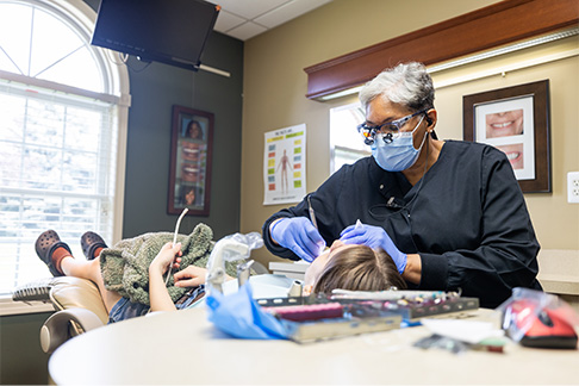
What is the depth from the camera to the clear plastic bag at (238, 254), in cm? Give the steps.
Edges: (258, 233), (209, 291)
True span across the view ≈ 14.5 cm
Span in pixels = √((258 - 209)² + (291 - 233)²) = 76 px
Focal length ≈ 450 px
Depth = focal length × true span / span in pixels = 450 × 14.5 / 76 = 85.9 cm
